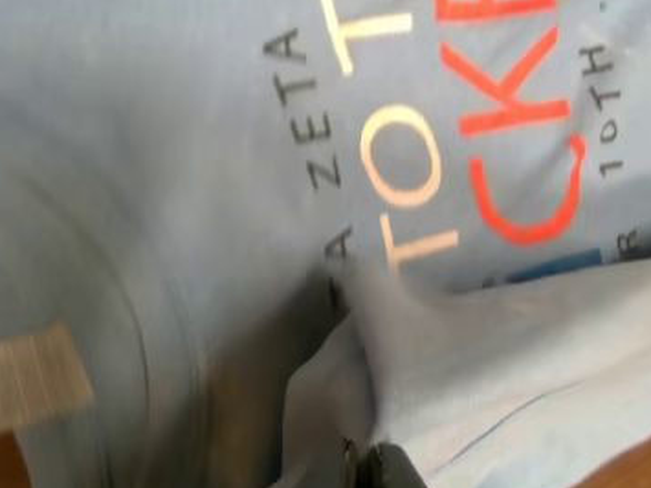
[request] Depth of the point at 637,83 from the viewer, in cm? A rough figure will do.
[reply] around 26 cm
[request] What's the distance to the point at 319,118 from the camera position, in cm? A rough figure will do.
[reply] around 22 cm
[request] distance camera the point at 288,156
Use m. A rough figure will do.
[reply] around 0.21 m
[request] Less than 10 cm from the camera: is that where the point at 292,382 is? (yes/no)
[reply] no
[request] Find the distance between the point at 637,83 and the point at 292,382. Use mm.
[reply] around 200 mm
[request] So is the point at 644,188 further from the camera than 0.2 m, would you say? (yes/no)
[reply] yes
